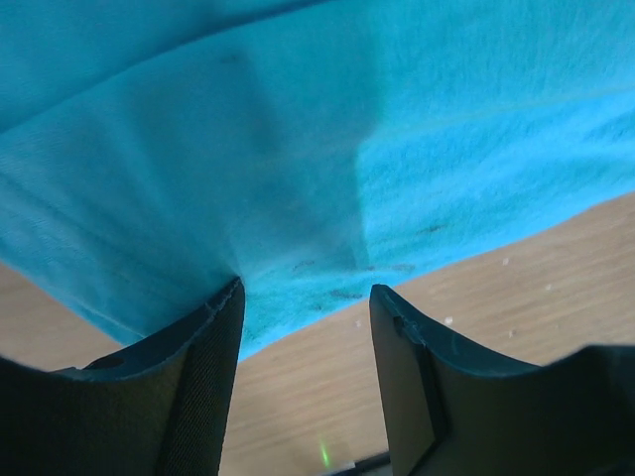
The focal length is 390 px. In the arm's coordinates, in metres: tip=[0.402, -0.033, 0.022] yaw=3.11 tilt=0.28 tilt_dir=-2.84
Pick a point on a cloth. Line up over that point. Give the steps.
Cloth: pixel (318, 151)
Where the gripper would land: (305, 274)
Gap right in the image ≈ 0.005 m
Gap up in the image ≈ 0.055 m
Image right, in the arm's axes = (cos(yaw), sin(yaw)) = (cos(3.11), sin(3.11)) = (-1.000, 0.032)
Image up, in the arm's axes = (-sin(yaw), cos(yaw)) = (-0.032, -1.000)
Move = gap right × image right + gap up × image up = 0.005 × (-1.000, 0.032) + 0.055 × (-0.032, -1.000) = (-0.007, -0.055) m
Target = tip + move = (0.402, -0.033) + (-0.007, -0.055) = (0.395, -0.088) m
Length of the move = √((-0.007)² + (-0.055)²) = 0.055 m
Already lined up (within 0.02 m)? 0.055 ≥ 0.02, so no
